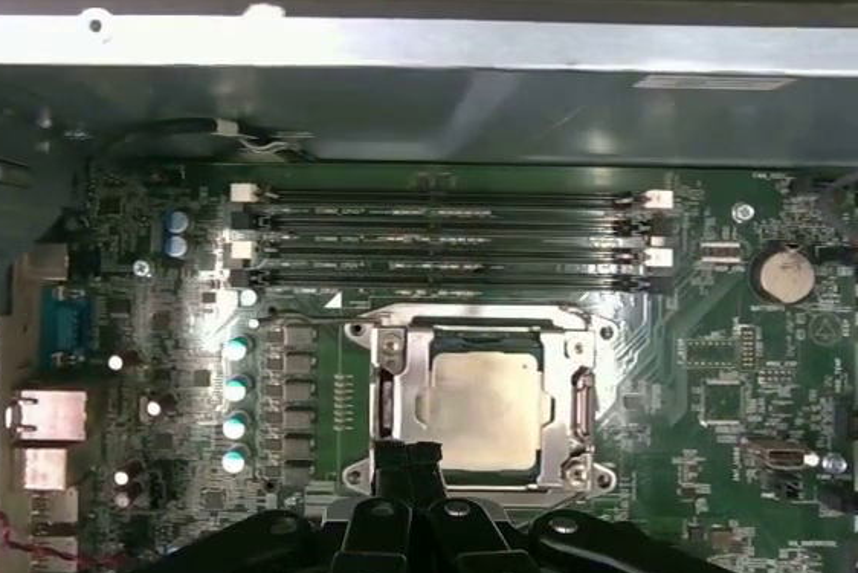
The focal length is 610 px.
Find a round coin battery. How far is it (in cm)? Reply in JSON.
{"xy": [782, 271], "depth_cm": 22.3}
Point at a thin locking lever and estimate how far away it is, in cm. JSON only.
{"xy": [319, 318], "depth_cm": 22.9}
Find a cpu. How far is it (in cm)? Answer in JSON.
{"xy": [484, 405], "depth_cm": 22.0}
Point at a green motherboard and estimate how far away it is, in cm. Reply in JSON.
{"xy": [713, 396], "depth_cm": 22.8}
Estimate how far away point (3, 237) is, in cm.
16.5
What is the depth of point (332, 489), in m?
0.227
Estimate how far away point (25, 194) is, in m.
0.164
